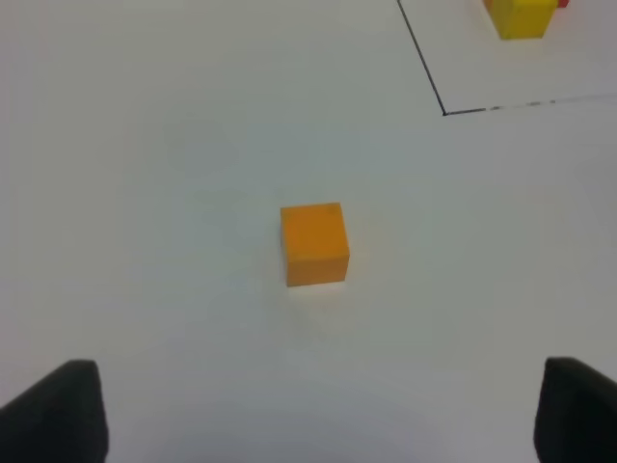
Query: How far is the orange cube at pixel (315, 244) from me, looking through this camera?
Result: 0.360 meters
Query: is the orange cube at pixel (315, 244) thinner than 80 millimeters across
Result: yep
